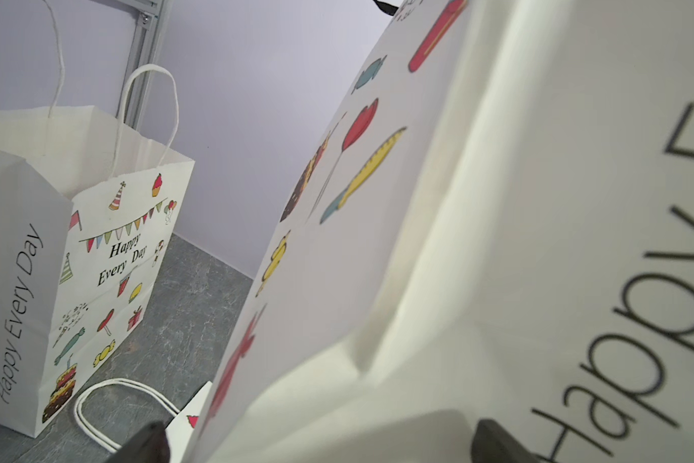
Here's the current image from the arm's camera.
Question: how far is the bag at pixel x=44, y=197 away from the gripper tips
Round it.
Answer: 29 cm

